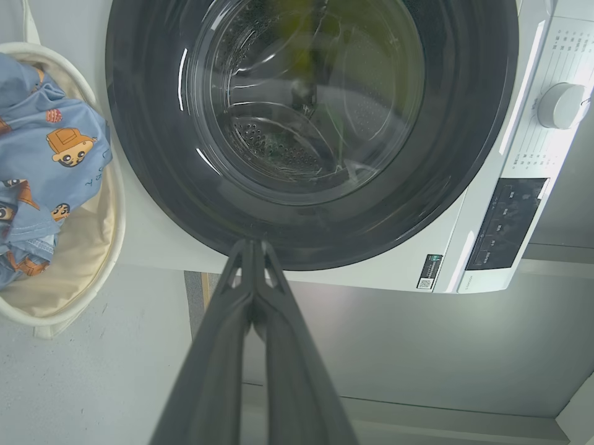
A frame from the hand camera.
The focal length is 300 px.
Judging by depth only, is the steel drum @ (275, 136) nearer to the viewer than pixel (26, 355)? yep
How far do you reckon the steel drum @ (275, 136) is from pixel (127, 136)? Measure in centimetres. I'd say 21.0 cm.
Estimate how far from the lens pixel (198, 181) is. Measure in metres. Depth: 0.435 m.
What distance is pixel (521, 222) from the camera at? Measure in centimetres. Roughly 48.9 cm from the viewpoint.
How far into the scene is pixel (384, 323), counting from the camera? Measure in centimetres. About 173.4 cm.
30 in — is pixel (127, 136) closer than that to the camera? yep
